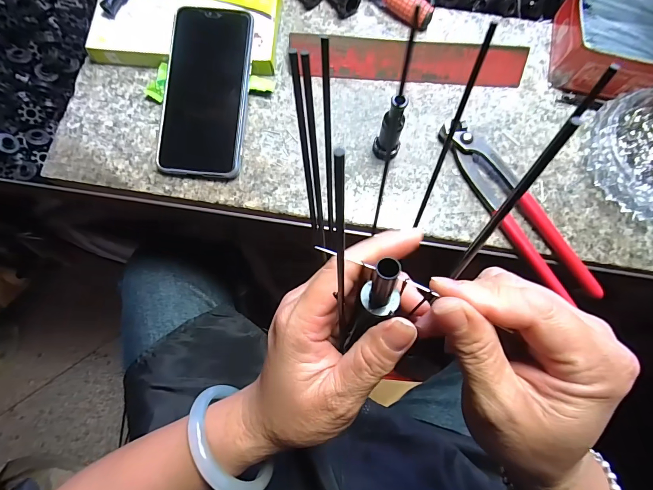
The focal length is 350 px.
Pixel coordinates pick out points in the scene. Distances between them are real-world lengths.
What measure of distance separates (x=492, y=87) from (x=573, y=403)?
1.037 feet

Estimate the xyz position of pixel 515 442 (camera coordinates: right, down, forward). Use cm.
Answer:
(8.2, 8.5, 14.9)

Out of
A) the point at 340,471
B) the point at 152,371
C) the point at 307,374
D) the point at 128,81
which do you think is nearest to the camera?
the point at 307,374

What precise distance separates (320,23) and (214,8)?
10.8cm

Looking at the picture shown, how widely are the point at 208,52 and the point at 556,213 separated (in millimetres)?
353

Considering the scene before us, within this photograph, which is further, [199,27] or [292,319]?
[199,27]

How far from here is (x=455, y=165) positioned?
323 millimetres

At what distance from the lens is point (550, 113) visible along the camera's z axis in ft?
1.133

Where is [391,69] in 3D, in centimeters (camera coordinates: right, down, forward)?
(6.5, -17.5, 34.5)

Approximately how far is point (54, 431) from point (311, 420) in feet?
3.901

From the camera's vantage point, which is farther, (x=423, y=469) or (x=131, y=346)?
(x=131, y=346)

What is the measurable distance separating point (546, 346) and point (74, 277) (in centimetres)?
123.6

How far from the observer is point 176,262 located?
44.3 centimetres

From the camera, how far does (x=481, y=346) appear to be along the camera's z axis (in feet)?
0.477

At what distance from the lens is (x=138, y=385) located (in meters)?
0.411

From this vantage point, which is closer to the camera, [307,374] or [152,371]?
[307,374]

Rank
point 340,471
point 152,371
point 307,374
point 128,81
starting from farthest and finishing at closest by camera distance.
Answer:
point 152,371 → point 128,81 → point 340,471 → point 307,374

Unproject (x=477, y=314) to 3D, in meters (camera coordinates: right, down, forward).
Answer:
(0.062, 0.029, 0.143)

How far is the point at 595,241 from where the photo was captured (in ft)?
1.029

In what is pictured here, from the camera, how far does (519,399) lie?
146mm

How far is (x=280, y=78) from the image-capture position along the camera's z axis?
349 millimetres

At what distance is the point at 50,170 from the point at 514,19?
19.40 inches

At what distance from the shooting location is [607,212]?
12.59 inches
